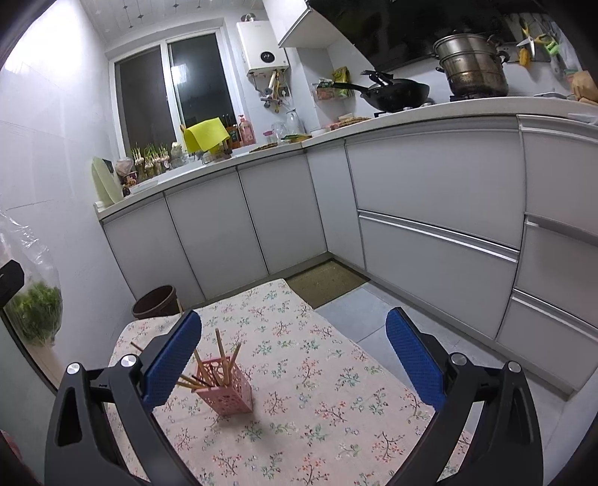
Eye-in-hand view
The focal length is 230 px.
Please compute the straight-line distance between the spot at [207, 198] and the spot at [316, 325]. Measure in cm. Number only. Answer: 86.4
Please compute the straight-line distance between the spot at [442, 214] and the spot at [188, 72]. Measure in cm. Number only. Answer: 205.1
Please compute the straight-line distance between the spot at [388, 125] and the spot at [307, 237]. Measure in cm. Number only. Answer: 86.4
